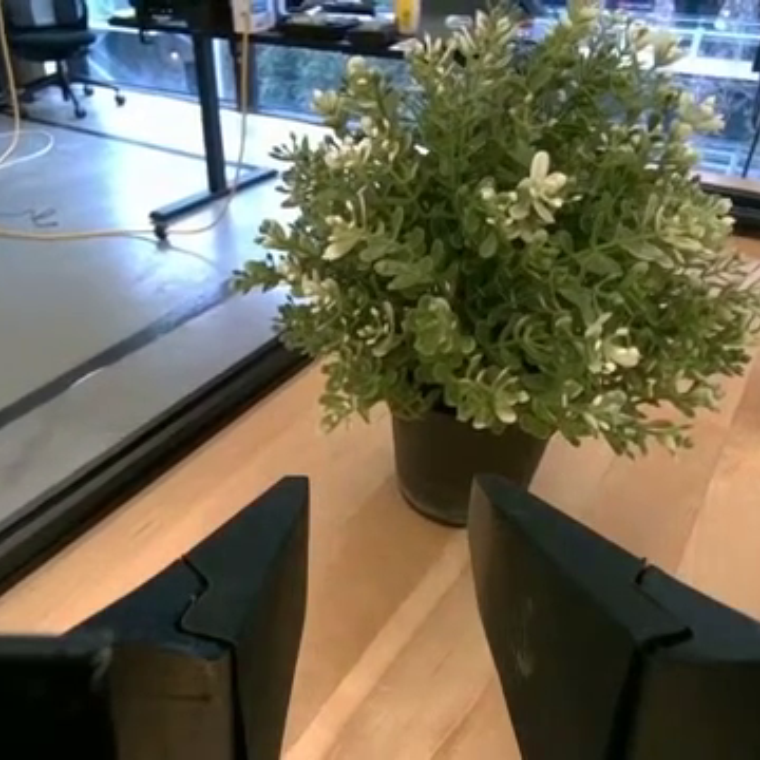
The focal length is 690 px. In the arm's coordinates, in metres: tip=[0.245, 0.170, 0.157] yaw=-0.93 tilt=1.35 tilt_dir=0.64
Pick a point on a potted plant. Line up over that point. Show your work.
Potted plant: pixel (516, 254)
Where the gripper would land: below the image
Offset right in the image ≈ 0.049 m
Offset up in the image ≈ 0.129 m
Image right, in the arm's axes = (cos(yaw), sin(yaw)) = (cos(-0.93), sin(-0.93)) = (0.598, -0.802)
Image up, in the arm's axes = (-sin(yaw), cos(yaw)) = (0.802, 0.598)
Move = offset right * image right + offset up * image up = 0.049 * (0.598, -0.802) + 0.129 * (0.802, 0.598) = (0.133, 0.038) m
New position = tip + move = (0.245, 0.170) + (0.133, 0.038) = (0.378, 0.208) m
Distance to move = sqrt(0.133^2 + 0.038^2) = 0.138 m
Lined up already (within 0.02 m)? 0.138 >= 0.02, so no
